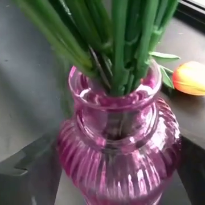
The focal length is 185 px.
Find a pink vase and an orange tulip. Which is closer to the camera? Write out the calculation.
Pink vase: pixel (118, 148), depth ≈ 7.7 cm
Orange tulip: pixel (195, 78), depth ≈ 19.0 cm
Compare the depths: 7.7 < 19.0
Answer: pink vase
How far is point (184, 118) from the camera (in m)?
0.19
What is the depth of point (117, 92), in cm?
6.8
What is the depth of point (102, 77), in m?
0.07
